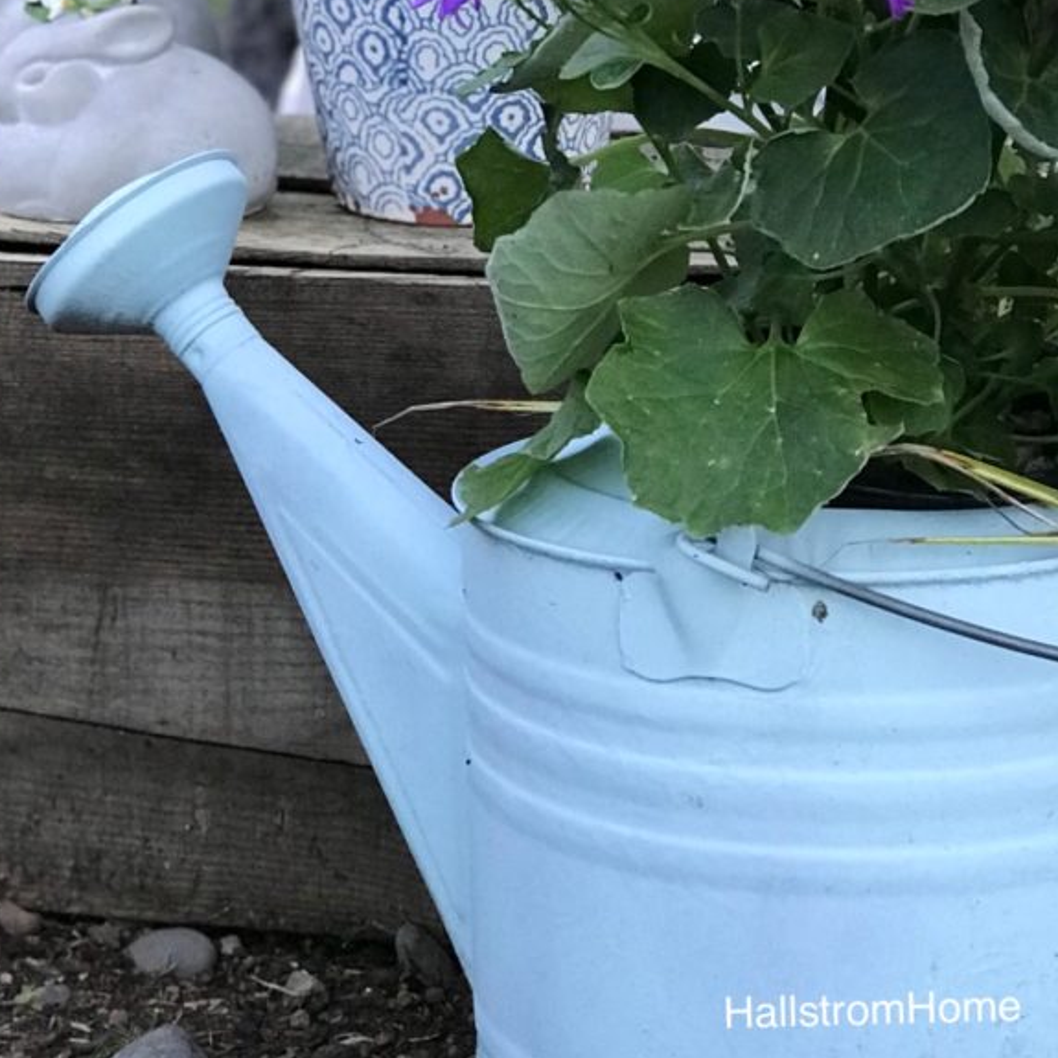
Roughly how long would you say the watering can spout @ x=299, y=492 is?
About 0.28m.

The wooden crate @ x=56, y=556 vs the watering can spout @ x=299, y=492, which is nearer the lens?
The watering can spout.

